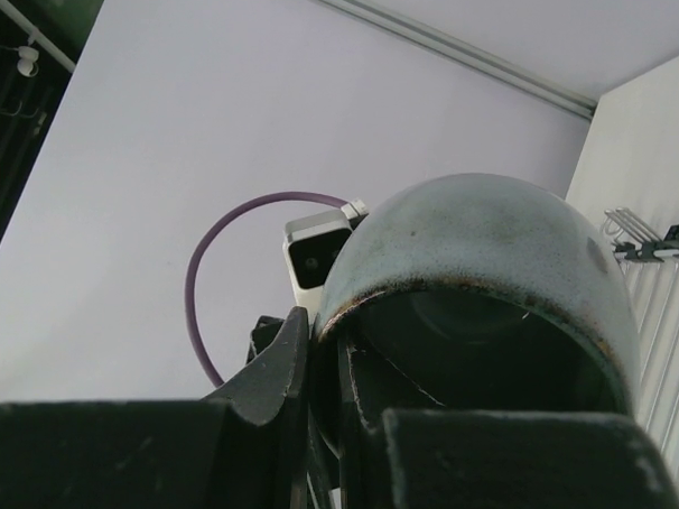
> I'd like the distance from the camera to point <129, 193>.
Approximately 0.787 m
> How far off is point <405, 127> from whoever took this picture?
Approximately 0.842 m
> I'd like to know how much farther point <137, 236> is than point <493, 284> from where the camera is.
Approximately 0.693 m
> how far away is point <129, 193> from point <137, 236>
Approximately 0.078 m
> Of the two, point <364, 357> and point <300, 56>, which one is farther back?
Point <300, 56>
